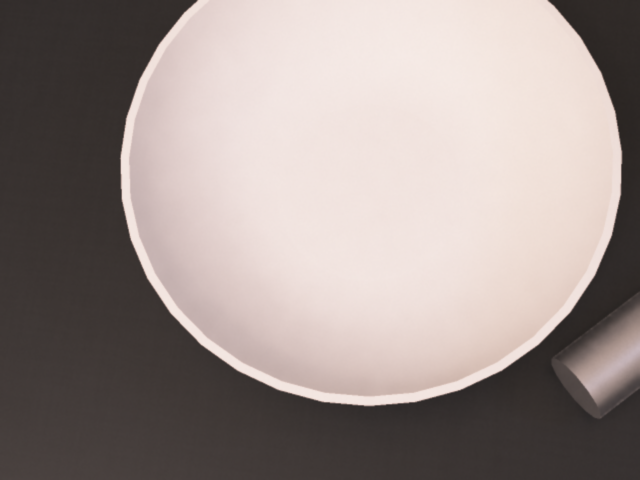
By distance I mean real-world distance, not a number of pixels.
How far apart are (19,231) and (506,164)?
0.192 meters

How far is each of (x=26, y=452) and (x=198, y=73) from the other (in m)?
0.157

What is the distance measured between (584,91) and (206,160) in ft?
0.472

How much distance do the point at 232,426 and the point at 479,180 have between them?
133mm

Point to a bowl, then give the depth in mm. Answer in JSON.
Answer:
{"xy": [371, 187], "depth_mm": 448}

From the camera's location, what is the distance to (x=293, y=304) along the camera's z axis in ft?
1.420

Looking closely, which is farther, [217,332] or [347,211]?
[347,211]

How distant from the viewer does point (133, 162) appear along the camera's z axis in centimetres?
41.6

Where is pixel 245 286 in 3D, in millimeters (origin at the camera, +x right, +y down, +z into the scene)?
(-28, 17, 431)

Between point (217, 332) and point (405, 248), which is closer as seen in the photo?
point (217, 332)

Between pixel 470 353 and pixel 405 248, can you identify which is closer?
pixel 470 353

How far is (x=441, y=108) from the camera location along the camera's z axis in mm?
455

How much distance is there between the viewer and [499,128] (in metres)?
0.447

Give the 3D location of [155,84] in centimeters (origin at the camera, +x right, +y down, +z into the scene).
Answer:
(-6.1, -5.7, 42.6)

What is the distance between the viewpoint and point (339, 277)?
0.439 metres

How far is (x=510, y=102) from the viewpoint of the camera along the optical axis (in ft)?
1.458

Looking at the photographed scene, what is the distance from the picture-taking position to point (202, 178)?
0.442 meters

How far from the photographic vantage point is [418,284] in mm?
436
